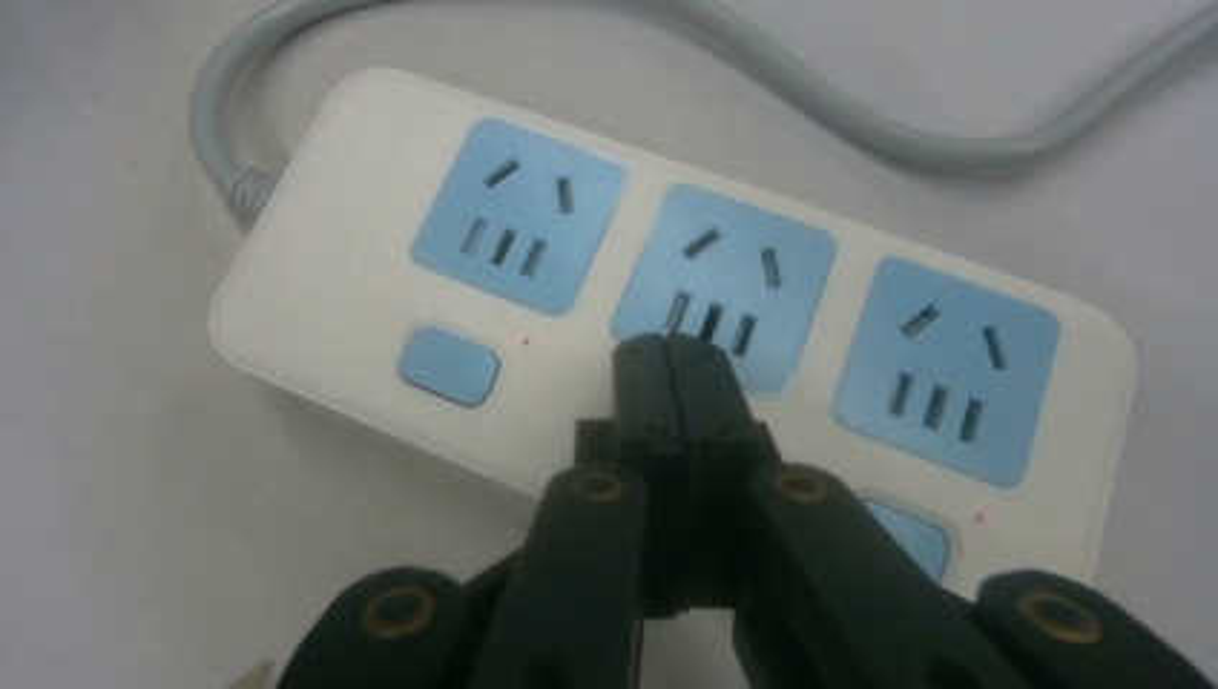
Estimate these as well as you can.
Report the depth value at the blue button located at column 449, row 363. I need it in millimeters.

116

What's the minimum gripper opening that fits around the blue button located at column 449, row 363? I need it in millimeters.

12

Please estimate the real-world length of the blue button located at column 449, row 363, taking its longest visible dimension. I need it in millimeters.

18

